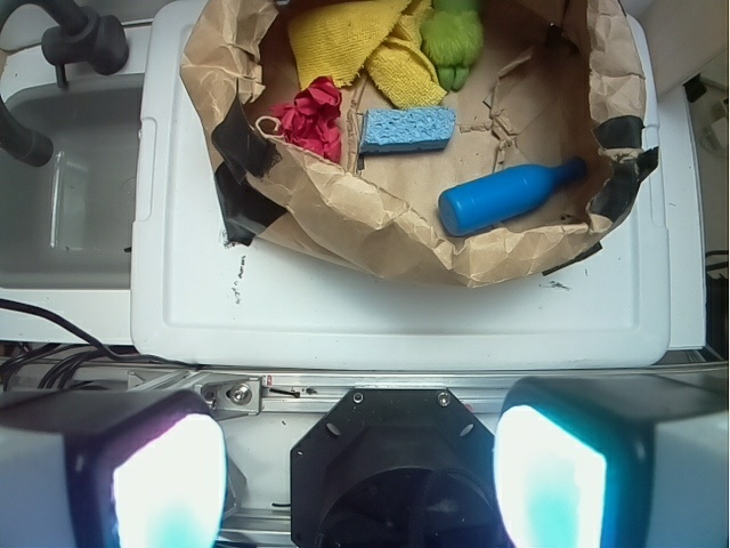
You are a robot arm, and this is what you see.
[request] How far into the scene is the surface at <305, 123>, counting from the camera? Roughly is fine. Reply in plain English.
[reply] Along the camera's viewing axis, the surface at <305, 123> is 0.27 m out.
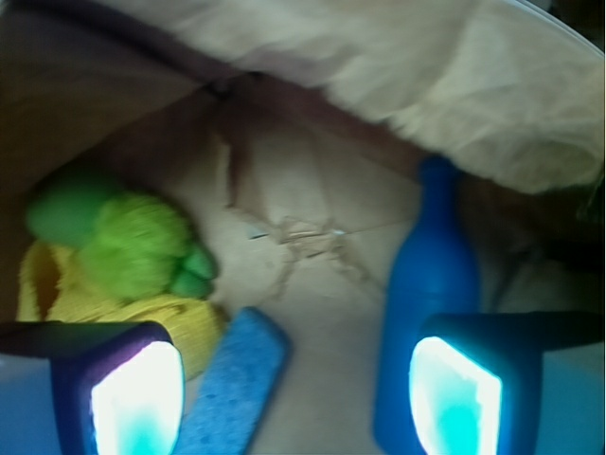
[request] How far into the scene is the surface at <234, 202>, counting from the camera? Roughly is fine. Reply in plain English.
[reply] Along the camera's viewing axis, the surface at <234, 202> is 0.16 m out.
